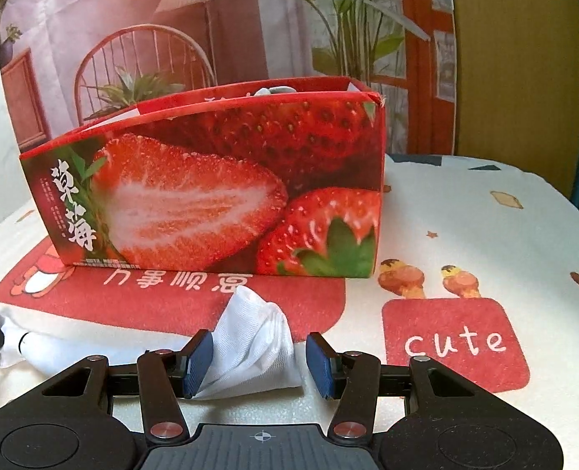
If you stretched a string from the point at (480, 378) straight to the point at (80, 340), how long would it be?
A: 18.9 cm B: 26.7 cm
Answer: B
Depth estimate for the point at (37, 109), please.
A: 63.9 cm B: 136.0 cm C: 30.0 cm D: 289.8 cm
Answer: A
Between the point at (503, 377) and the point at (359, 262), what's closest to the camera?
A: the point at (359, 262) B: the point at (503, 377)
Answer: B
How far is the point at (480, 378) from where the picture was taken?
A: 28.9 cm B: 13.9 cm C: 60.0 cm
Answer: B
Estimate the distance from the camera to the point at (230, 102).
A: 8.4 cm B: 16.8 cm C: 4.1 cm D: 33.8 cm
Answer: B
